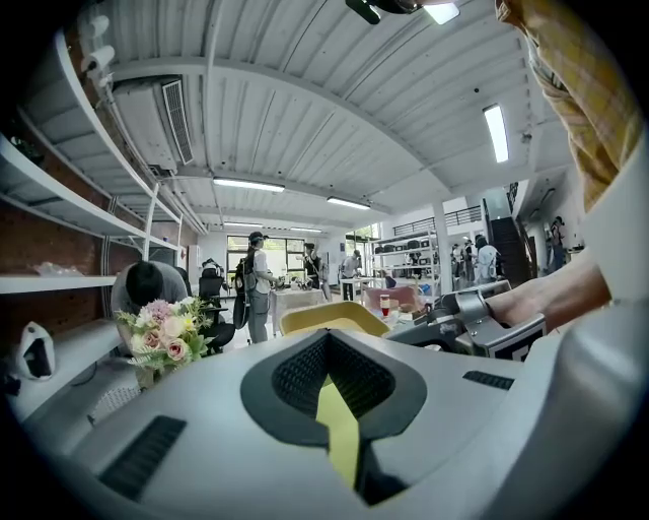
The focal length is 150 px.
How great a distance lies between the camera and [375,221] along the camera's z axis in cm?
528.8

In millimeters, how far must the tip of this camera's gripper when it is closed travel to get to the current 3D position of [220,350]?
2258

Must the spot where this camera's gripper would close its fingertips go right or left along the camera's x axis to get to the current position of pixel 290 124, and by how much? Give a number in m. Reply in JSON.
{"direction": "left", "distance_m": 0.519}

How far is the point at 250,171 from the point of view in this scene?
2.602 meters

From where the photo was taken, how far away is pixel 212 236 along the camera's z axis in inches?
183.65

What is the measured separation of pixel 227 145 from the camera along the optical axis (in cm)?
183.7

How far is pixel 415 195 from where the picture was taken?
3934mm

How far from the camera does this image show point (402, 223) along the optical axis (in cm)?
569.9

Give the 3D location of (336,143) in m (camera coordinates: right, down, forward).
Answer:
(0.136, -1.840, 2.150)

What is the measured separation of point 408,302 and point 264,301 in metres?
1.746

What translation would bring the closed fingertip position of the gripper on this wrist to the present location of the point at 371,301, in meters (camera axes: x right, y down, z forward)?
(0.514, 0.463, 1.646)

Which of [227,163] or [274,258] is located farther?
[274,258]

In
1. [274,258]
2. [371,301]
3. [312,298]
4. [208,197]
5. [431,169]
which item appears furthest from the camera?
[274,258]

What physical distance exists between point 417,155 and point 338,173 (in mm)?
1574

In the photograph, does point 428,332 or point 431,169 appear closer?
point 428,332

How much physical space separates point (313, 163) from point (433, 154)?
2256mm

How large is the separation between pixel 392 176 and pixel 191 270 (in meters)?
6.108

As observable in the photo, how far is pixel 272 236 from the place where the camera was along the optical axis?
217.75 inches

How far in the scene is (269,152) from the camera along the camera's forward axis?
7.222ft

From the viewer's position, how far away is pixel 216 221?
4.596 m

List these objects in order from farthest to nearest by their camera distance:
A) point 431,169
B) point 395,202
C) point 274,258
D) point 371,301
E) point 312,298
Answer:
point 274,258 → point 395,202 → point 431,169 → point 312,298 → point 371,301

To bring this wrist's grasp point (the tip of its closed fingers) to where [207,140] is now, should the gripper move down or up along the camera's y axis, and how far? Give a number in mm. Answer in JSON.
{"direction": "up", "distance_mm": 1650}

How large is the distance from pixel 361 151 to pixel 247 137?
1853 mm

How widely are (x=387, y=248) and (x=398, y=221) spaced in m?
1.658

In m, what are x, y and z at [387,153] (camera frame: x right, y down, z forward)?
(1.073, -1.856, 2.343)

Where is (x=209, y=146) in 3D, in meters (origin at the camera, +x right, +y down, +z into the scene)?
(-1.677, -1.575, 1.575)

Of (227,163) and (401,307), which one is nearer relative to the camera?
(401,307)
